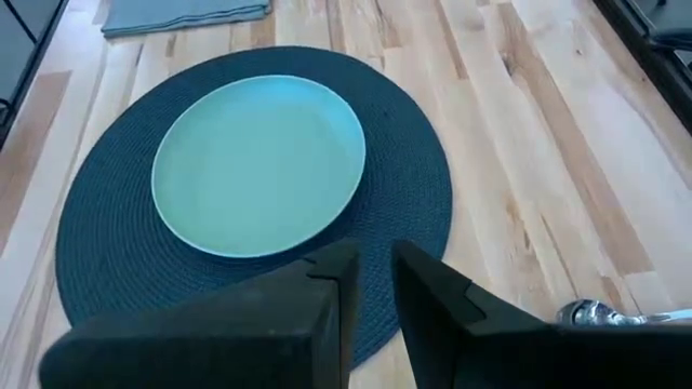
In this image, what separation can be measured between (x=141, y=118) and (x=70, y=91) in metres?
0.120

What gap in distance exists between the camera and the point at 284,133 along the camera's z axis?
358 millimetres

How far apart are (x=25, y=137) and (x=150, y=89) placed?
148mm

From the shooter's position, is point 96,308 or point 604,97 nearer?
point 96,308

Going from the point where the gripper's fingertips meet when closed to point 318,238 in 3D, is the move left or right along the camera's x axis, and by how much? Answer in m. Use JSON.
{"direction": "left", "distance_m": 0.034}

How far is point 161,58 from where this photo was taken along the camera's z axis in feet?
1.464

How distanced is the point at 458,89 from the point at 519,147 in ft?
0.308

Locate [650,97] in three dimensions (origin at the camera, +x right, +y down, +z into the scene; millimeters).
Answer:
(320, -102, 363)

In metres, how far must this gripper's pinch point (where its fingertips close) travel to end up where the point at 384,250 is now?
0.197

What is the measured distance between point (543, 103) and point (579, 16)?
15.8 cm

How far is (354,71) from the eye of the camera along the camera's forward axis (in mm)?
406

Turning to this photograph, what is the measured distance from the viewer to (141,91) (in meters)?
0.420

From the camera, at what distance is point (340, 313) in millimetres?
62

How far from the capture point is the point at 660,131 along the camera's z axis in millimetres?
343

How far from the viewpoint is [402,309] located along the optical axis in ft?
0.301

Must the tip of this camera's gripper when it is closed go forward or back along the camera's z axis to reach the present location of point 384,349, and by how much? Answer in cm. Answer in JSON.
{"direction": "forward", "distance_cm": 15.9}

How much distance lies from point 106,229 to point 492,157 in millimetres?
379

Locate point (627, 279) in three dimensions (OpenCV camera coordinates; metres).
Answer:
(0.229, 0.068, 0.280)

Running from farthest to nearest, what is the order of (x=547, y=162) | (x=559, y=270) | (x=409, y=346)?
(x=547, y=162) > (x=559, y=270) > (x=409, y=346)

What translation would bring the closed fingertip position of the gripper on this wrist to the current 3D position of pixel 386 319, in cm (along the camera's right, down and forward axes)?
(2.3, 8.0, 16.7)

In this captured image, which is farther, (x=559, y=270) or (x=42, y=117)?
(x=42, y=117)

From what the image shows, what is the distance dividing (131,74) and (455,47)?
0.403m

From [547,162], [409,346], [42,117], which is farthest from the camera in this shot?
[42,117]

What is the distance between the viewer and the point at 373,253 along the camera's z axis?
0.302 metres

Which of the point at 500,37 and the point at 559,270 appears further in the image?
the point at 500,37

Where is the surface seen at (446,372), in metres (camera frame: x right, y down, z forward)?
(0.019, 0.033, 0.065)

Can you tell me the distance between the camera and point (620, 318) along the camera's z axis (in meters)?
0.259
